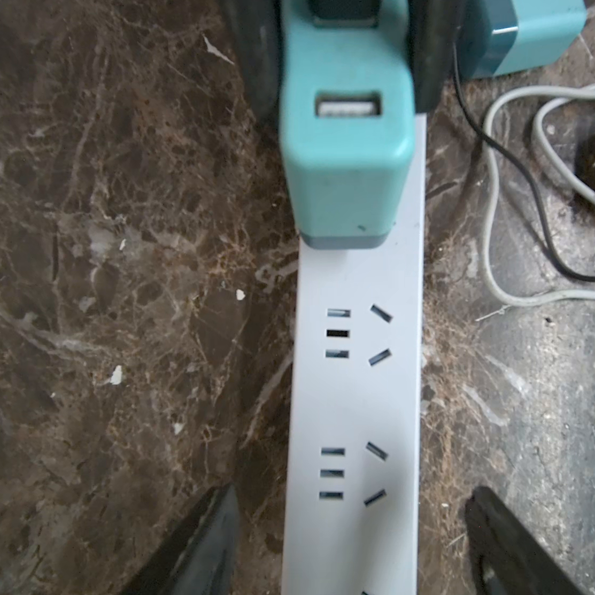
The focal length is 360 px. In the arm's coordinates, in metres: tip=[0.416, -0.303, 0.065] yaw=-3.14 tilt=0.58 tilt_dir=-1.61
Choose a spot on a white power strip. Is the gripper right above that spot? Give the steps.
White power strip: at (357, 379)
Spot straight below the gripper: (347, 475)
Error right in the picture ≈ 0.003 m
Error up in the picture ≈ 0.029 m
Picture right, in the arm's axes = (cos(yaw), sin(yaw)) = (cos(-3.14), sin(-3.14)) = (-1.000, -0.002)
Picture up, in the arm's axes = (-sin(yaw), cos(yaw)) = (0.002, -1.000)
Move = error right · picture right + error up · picture up = 0.003 · (-1.000, -0.002) + 0.029 · (0.002, -1.000) = (-0.003, -0.029) m
Target = tip + move = (0.416, -0.303) + (-0.003, -0.029) = (0.413, -0.332) m
Distance to move = √((-0.003)² + (-0.029)²) = 0.029 m
Lined up (within 0.02 m)? 0.029 ≥ 0.02, so no
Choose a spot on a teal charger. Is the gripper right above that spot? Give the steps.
Teal charger: at (346, 163)
Spot straight below the gripper: (347, 475)
Error right in the picture ≈ -0.002 m
Error up in the picture ≈ 0.070 m
Picture right, in the arm's axes = (cos(yaw), sin(yaw)) = (cos(-3.14), sin(-3.14)) = (-1.000, -0.002)
Picture up, in the arm's axes = (-sin(yaw), cos(yaw)) = (0.002, -1.000)
Move = error right · picture right + error up · picture up = -0.002 · (-1.000, -0.002) + 0.070 · (0.002, -1.000) = (0.002, -0.070) m
Target = tip + move = (0.416, -0.303) + (0.002, -0.070) = (0.418, -0.373) m
Distance to move = √(0.002² + (-0.070)²) = 0.070 m
Lined up (within 0.02 m)? 0.070 ≥ 0.02, so no
